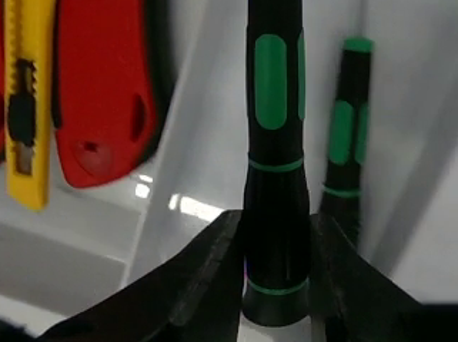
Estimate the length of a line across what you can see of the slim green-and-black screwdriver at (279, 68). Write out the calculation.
Physical size ≈ 1.2 cm
Opposite edges: (247, 68), (304, 68)
Size in the image = 304 - 247 = 57 px
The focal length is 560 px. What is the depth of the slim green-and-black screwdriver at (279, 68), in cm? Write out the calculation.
Distance from the camera = focal length * physical size / size in the image = 560 * 1.2 / 57 = 11.8 cm
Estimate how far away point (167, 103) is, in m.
0.182
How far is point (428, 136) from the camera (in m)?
0.186
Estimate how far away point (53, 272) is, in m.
0.203
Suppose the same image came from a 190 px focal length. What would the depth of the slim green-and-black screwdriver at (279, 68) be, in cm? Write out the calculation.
Distance from the camera = focal length * physical size / size in the image = 190 * 1.2 / 57 = 4.0 cm
